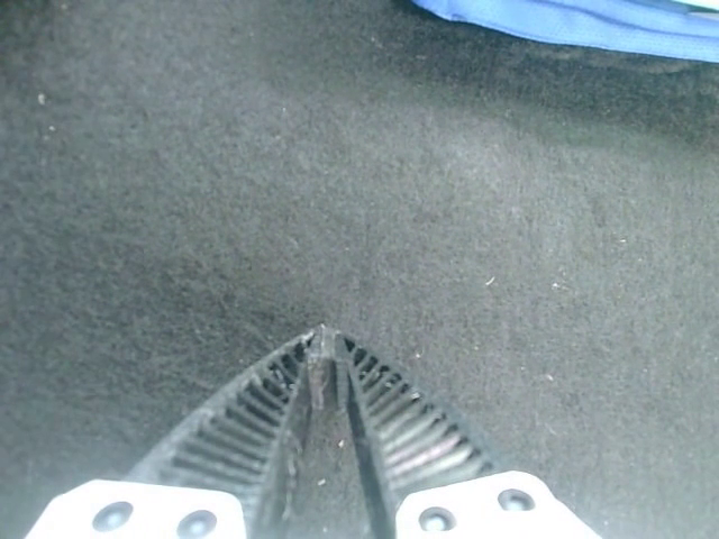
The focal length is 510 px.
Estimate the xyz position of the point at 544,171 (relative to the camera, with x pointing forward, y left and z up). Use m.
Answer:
(0.150, -0.056, 0.027)

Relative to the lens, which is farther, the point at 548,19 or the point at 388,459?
the point at 548,19

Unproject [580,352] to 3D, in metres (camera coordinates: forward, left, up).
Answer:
(0.144, -0.063, -0.025)

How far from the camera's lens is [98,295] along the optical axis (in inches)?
4.93

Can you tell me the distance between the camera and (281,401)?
9.9 cm

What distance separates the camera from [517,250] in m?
0.145

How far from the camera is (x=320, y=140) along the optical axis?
0.460 feet

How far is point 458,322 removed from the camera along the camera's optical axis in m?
0.139

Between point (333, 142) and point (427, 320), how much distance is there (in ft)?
0.182

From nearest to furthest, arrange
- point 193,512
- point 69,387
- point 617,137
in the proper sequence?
point 193,512
point 69,387
point 617,137

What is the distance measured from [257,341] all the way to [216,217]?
1.34 inches

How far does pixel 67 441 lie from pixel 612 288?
14.9 centimetres

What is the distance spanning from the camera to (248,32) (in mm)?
141

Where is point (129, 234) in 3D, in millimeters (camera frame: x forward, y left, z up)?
(129, 56, 7)

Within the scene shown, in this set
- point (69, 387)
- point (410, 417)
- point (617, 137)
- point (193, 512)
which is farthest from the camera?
point (617, 137)

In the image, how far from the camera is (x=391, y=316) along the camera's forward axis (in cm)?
13.7

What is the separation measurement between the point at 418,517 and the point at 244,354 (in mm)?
69

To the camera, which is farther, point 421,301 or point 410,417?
point 421,301

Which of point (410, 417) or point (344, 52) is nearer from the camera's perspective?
point (410, 417)

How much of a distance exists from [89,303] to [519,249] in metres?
0.114

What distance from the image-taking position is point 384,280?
0.138 m

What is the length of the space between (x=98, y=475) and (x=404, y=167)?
109 mm

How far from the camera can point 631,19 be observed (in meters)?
0.151
